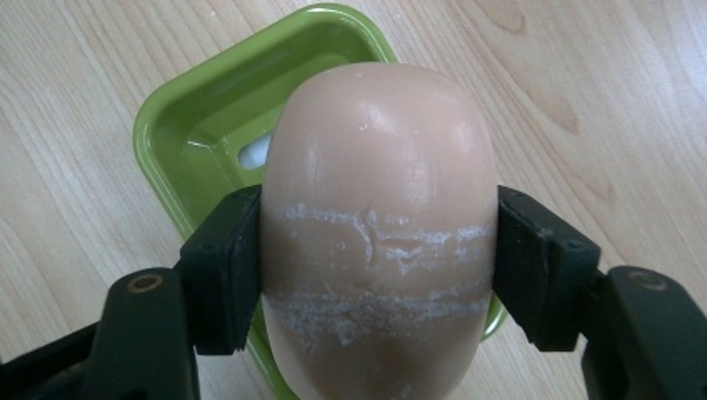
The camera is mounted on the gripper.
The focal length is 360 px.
> Tell me how far into the scene the point at <682, 212> sits, measured from the camera. No need to be exact. Tell me briefly.
Close to 16 cm.
> So how far away from us is the point at <521, 67> in this picture? No need to be exact. Tell me briefly.
16 cm.
> Could you estimate how far the point at <65, 200> is from the camera? No need to be exact. Answer in a sentence.
The point at <65, 200> sits about 15 cm away.
> Estimate the distance that separates the point at <65, 200> and the point at <357, 320>. No need to be exact. Tell me briefly.
Somewhere around 15 cm.
> Please determine how far apart the point at <69, 290> and the point at <521, 54> are. No need to be exact. Tell me briefly.
About 22 cm, straight-line.
> Looking at this photo, what's the depth of the point at <622, 255>? No need to be exact. Answer in a sentence.
I'd say 16 cm.
